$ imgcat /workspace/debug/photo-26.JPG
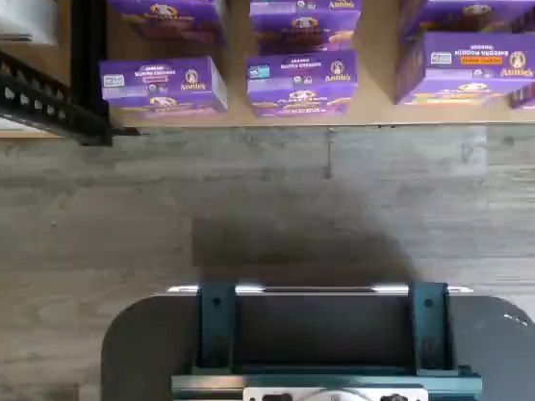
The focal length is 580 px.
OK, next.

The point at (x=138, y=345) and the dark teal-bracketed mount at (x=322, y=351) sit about 21 centimeters from each other.
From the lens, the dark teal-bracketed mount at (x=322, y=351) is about 66 centimeters away.
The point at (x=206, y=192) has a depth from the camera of 100 centimeters.
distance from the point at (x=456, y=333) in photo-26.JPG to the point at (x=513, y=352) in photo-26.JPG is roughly 7 centimeters
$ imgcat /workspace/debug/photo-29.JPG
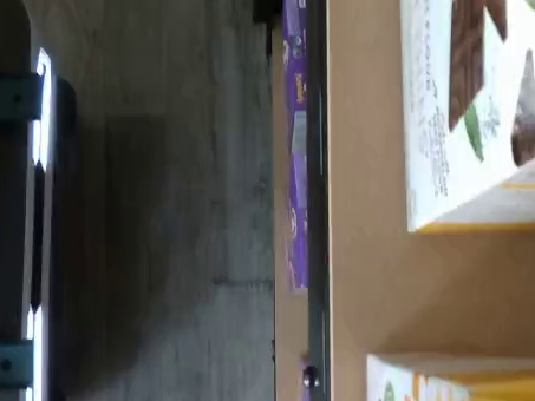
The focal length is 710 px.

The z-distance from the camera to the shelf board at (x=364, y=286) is 26 centimeters.
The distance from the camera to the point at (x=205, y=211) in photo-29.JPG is 100 centimeters.
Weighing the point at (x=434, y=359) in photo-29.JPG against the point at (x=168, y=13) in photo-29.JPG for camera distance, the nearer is the point at (x=434, y=359) in photo-29.JPG.
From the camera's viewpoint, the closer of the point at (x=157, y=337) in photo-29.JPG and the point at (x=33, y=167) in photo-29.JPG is the point at (x=33, y=167) in photo-29.JPG.
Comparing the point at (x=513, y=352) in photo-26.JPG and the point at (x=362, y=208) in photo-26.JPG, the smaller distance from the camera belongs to the point at (x=513, y=352) in photo-26.JPG.
